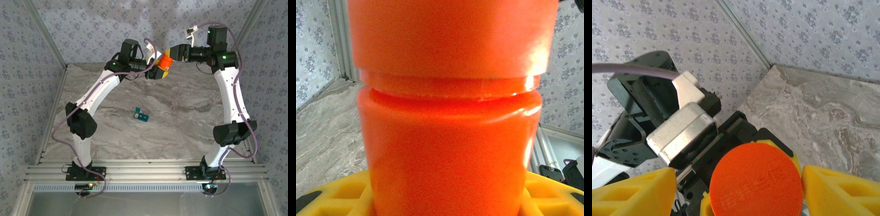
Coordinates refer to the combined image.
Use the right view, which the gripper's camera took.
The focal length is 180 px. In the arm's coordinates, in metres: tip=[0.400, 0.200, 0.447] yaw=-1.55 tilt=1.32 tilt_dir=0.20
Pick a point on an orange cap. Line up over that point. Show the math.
Orange cap: pixel (756, 180)
Going straight down, the gripper lands at: (738, 174)
Gap right in the picture ≈ 0.008 m
Gap up in the picture ≈ -0.004 m
Picture right, in the arm's axes = (cos(yaw), sin(yaw)) = (cos(-1.55), sin(-1.55)) = (0.021, -1.000)
Picture up, in the arm's axes = (-sin(yaw), cos(yaw)) = (1.000, 0.021)
Move = gap right × picture right + gap up × picture up = 0.008 × (0.021, -1.000) + (-0.004) × (1.000, 0.021) = (-0.004, -0.008) m
Goal = tip + move = (0.400, 0.200) + (-0.004, -0.008) = (0.396, 0.192) m
Distance to move = √((-0.004)² + (-0.008)²) = 0.009 m
Lined up before the move (within 0.02 m)? 0.009 < 0.02, so yes
